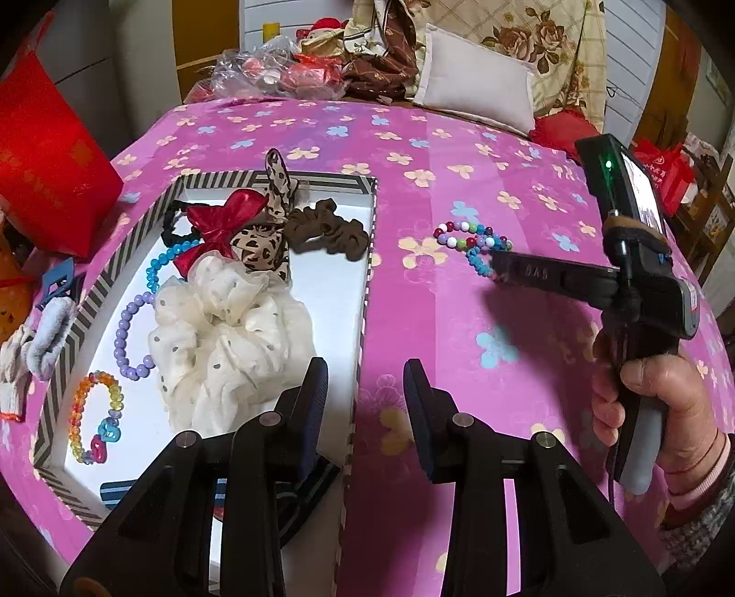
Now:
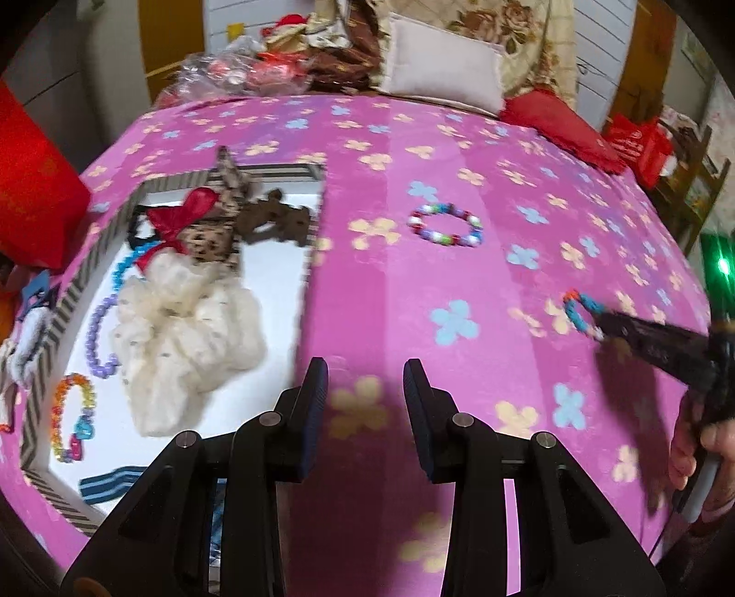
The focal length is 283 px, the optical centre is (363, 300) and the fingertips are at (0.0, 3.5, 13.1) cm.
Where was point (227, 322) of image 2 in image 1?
[280, 334]
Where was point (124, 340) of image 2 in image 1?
[165, 344]
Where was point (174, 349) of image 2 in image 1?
[225, 360]
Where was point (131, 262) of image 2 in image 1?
[166, 260]
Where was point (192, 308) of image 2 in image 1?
[242, 317]
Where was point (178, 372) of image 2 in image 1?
[228, 384]
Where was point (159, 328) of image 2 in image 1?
[203, 334]
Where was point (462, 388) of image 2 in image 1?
[503, 410]
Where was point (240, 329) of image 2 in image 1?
[289, 341]
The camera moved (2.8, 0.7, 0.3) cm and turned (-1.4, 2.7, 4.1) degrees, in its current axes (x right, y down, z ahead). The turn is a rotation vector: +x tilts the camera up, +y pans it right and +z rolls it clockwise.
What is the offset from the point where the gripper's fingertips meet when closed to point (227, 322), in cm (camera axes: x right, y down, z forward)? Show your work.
Same point in image 1: (280, 334)
Lens distortion: too large to triangulate
Estimated depth ≈ 16.1 cm
Right of the camera ≈ -8.5 cm
Down from the camera ≈ 1.4 cm
Offset = (right, down, depth) − fingertips = (-8.5, 1.4, 16.1) − (0.0, 3.5, 13.1) = (-8.5, -2.1, 3.0) cm
Would closing now pinch that exact spot? no
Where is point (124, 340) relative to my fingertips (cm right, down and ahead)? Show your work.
Same point in image 1: (165, 344)
Lens distortion: too large to triangulate
Estimated depth ≈ 13.6 cm
Right of the camera ≈ -15.8 cm
Down from the camera ≈ 2.7 cm
Offset = (right, down, depth) − fingertips = (-15.8, 2.7, 13.6) − (0.0, 3.5, 13.1) = (-15.8, -0.8, 0.5) cm
Would closing now pinch that exact spot? no
